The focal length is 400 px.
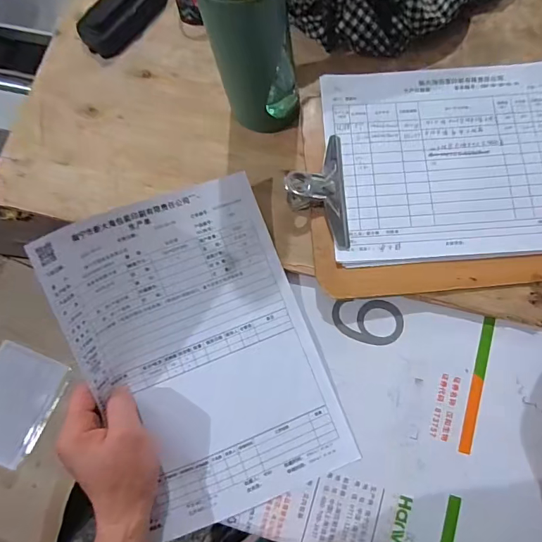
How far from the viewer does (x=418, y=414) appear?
13.62 inches

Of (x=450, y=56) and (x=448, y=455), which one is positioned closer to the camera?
(x=448, y=455)

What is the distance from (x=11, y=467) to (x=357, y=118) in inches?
54.50

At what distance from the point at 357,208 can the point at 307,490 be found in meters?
0.266

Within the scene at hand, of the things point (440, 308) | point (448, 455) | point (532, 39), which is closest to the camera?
point (448, 455)

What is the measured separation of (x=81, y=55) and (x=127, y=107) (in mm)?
85

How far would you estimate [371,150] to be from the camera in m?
0.402

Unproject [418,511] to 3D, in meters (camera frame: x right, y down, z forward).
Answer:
(0.130, 0.212, 0.325)

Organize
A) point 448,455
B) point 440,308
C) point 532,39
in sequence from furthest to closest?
point 532,39
point 440,308
point 448,455

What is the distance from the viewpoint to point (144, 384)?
1.240 ft

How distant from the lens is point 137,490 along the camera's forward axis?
32.0cm

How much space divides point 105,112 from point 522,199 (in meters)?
0.446

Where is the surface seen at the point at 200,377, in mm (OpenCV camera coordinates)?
(-63, 101, 375)

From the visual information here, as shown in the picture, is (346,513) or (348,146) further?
(348,146)

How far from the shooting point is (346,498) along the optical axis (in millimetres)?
336

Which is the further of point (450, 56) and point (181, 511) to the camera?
point (450, 56)

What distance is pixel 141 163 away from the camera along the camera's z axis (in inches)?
17.40

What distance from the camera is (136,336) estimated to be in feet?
1.253

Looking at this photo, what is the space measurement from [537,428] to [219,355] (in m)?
0.303

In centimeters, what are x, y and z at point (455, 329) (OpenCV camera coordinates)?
(18.1, 5.8, 36.4)

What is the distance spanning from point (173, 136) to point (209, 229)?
124 millimetres

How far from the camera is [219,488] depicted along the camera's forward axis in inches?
13.88

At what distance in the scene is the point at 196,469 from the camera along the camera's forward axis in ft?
1.175
